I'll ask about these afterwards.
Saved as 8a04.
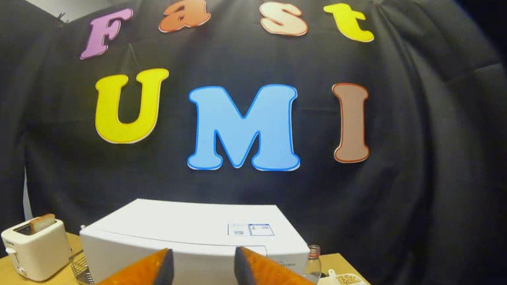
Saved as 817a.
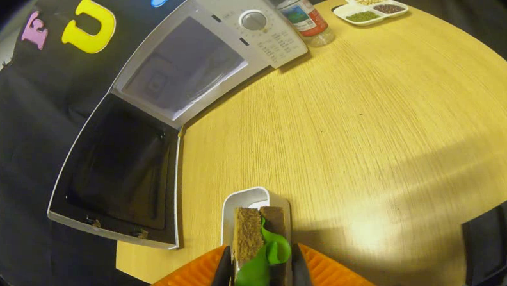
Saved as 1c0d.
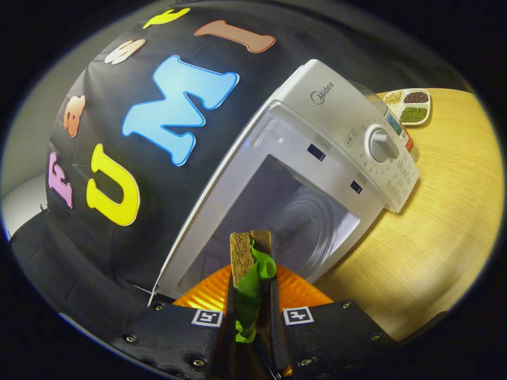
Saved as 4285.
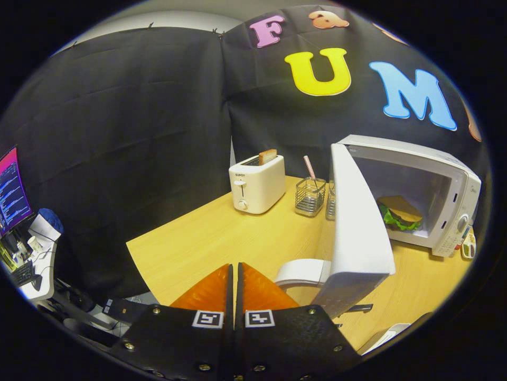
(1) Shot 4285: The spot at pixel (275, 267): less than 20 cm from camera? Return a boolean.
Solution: false
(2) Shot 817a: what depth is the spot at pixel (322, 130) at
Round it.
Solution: roughly 26 cm
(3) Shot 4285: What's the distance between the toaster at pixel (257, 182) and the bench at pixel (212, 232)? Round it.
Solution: roughly 22 cm
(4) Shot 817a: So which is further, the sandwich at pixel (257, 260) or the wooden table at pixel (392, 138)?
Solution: the wooden table
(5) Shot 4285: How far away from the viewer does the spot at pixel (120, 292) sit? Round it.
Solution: roughly 67 cm
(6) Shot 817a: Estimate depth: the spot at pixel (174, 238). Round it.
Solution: roughly 34 cm
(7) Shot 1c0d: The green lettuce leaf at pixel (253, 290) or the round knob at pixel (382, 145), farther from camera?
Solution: the round knob
